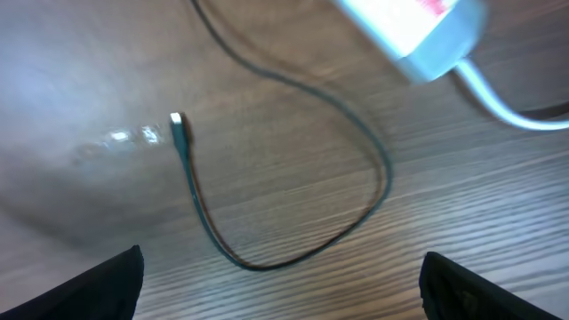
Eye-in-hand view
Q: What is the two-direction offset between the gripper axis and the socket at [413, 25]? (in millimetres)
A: right by 93 mm; up by 73 mm
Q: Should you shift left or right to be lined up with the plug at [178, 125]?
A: left
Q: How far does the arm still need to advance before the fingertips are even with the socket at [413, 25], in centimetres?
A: 15.3 cm
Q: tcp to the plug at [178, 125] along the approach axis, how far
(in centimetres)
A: 15.9 cm
